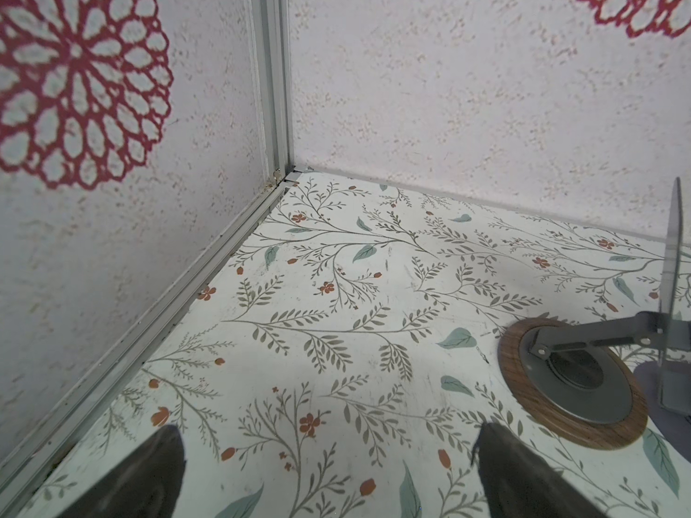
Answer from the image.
The picture puts the spot at pixel column 426, row 357 at a depth of 23.9cm.
Seen from the camera, the spot at pixel column 63, row 310 lies at a depth of 23.0cm.
In this photo, of the spot at pixel column 43, row 7 and the spot at pixel column 399, row 266, the one closer to the camera is the spot at pixel column 43, row 7.
In the comparison between the spot at pixel column 70, row 267 and the spot at pixel column 608, row 438, the closer to the camera is the spot at pixel column 608, row 438.
Looking through the camera, the spot at pixel column 244, row 333 is about 24.5cm away.
